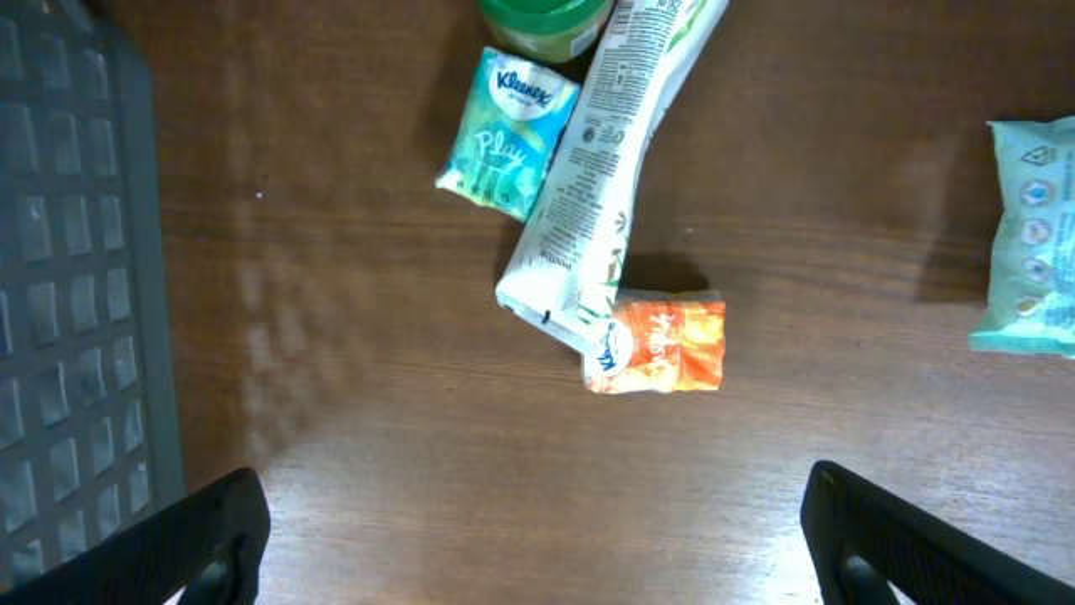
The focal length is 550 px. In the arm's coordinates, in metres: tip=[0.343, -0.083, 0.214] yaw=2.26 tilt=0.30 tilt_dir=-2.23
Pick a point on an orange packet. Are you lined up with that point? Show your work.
Orange packet: at (659, 353)
Where the gripper would land: (562, 311)
Error right in the picture: about 0.051 m
Error up in the picture: about -0.024 m
Picture right, in the arm's axes = (cos(yaw), sin(yaw)) = (cos(2.26), sin(2.26)) = (-0.636, 0.772)
Picture up, in the arm's axes = (-sin(yaw), cos(yaw)) = (-0.772, -0.636)
Move = error right * picture right + error up * picture up = 0.051 * (-0.636, 0.772) + (-0.024) * (-0.772, -0.636) = (-0.014, 0.055) m
New position = tip + move = (0.343, -0.083) + (-0.014, 0.055) = (0.329, -0.028) m
Distance to move = sqrt((-0.014)^2 + 0.055^2) = 0.057 m
Lined up (within 0.02 m)? 0.057 >= 0.02, so no
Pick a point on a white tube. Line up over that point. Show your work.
White tube: at (558, 284)
Where the gripper would land: (562, 311)
Error right in the picture: about -0.003 m
Error up in the picture: about 0.014 m
Picture right, in the arm's axes = (cos(yaw), sin(yaw)) = (cos(2.26), sin(2.26)) = (-0.636, 0.772)
Picture up, in the arm's axes = (-sin(yaw), cos(yaw)) = (-0.772, -0.636)
Move = error right * picture right + error up * picture up = -0.003 * (-0.636, 0.772) + 0.014 * (-0.772, -0.636) = (-0.009, -0.011) m
New position = tip + move = (0.343, -0.083) + (-0.009, -0.011) = (0.334, -0.094) m
Distance to move = sqrt((-0.009)^2 + (-0.011)^2) = 0.014 m
Lined up before moving (within 0.02 m)? 0.014 < 0.02, so yes
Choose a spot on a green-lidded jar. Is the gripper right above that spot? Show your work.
Green-lidded jar: at (546, 27)
Where the gripper would land: (562, 311)
Error right in the picture: about -0.007 m
Error up in the picture: about 0.125 m
Picture right, in the arm's axes = (cos(yaw), sin(yaw)) = (cos(2.26), sin(2.26)) = (-0.636, 0.772)
Picture up, in the arm's axes = (-sin(yaw), cos(yaw)) = (-0.772, -0.636)
Move = error right * picture right + error up * picture up = -0.007 * (-0.636, 0.772) + 0.125 * (-0.772, -0.636) = (-0.092, -0.085) m
New position = tip + move = (0.343, -0.083) + (-0.092, -0.085) = (0.251, -0.168) m
Distance to move = sqrt((-0.092)^2 + (-0.085)^2) = 0.125 m
Lined up (within 0.02 m)? 0.125 >= 0.02, so no
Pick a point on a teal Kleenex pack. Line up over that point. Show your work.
Teal Kleenex pack: at (521, 101)
Where the gripper would land: (562, 311)
Error right in the picture: about -0.022 m
Error up in the picture: about 0.104 m
Picture right, in the arm's axes = (cos(yaw), sin(yaw)) = (cos(2.26), sin(2.26)) = (-0.636, 0.772)
Picture up, in the arm's axes = (-sin(yaw), cos(yaw)) = (-0.772, -0.636)
Move = error right * picture right + error up * picture up = -0.022 * (-0.636, 0.772) + 0.104 * (-0.772, -0.636) = (-0.066, -0.083) m
New position = tip + move = (0.343, -0.083) + (-0.066, -0.083) = (0.277, -0.166) m
Distance to move = sqrt((-0.066)^2 + (-0.083)^2) = 0.106 m
Lined up before moving (within 0.02 m)? 0.106 >= 0.02, so no
